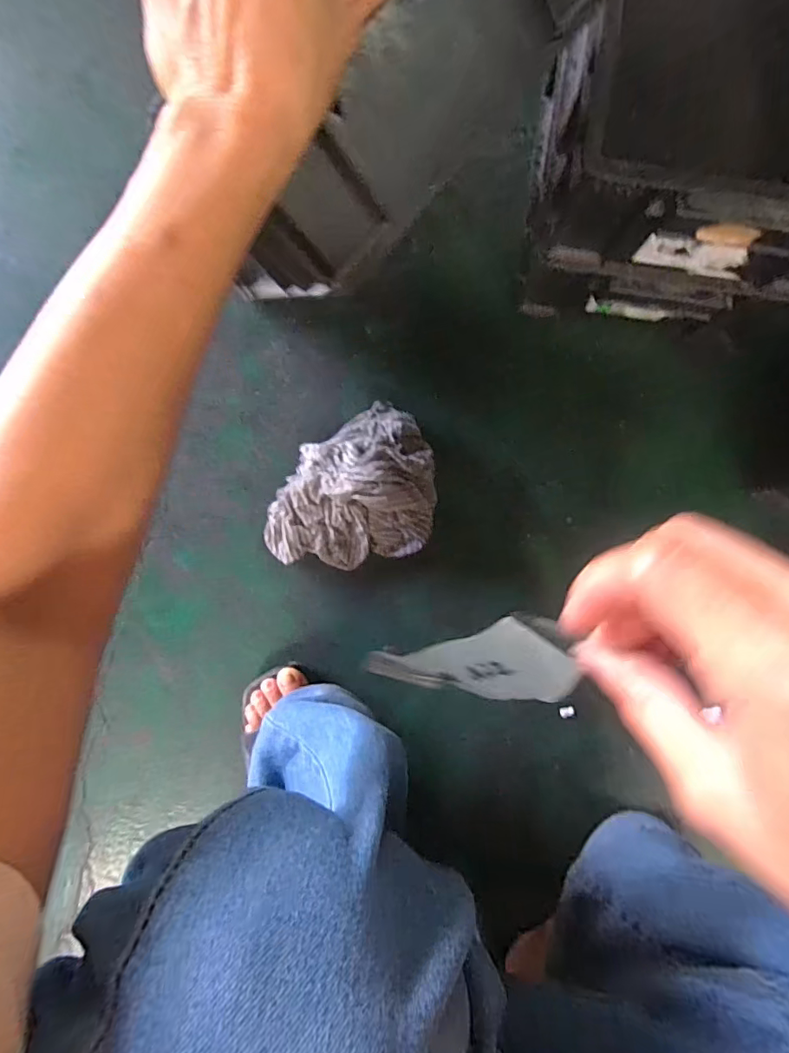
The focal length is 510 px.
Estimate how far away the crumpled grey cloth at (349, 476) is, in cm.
50.9
